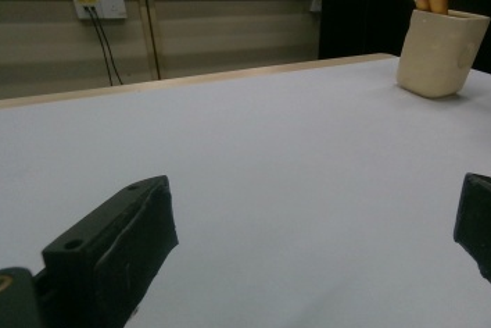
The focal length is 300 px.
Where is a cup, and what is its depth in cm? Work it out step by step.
Position in the image: (441, 53)
Opposite edges: (405, 36), (472, 63)
Apparent size = sqrt((472 - 405)**2 + (63 - 36)**2) = 72 px
Real size ~ 10.1 cm
Distance = focal length * real size / apparent size = 300 * 10.1 / 72 = 42.1 cm
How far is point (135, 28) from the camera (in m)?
1.28
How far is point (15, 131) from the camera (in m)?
0.29
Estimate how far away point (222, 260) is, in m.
0.18
